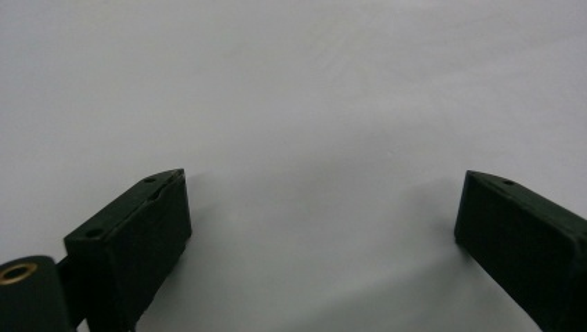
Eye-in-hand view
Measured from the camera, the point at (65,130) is 12.3 cm away.
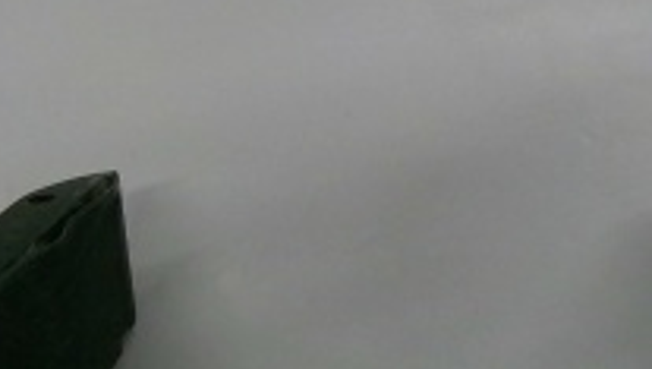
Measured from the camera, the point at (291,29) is 12.7 cm away.
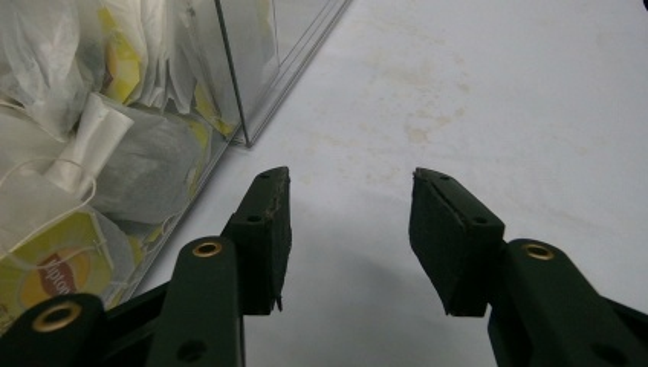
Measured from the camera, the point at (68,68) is 8.4 cm away.
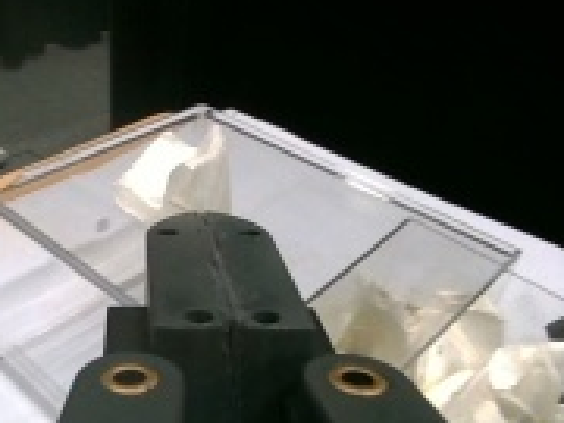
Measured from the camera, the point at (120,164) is 36.4 cm away.
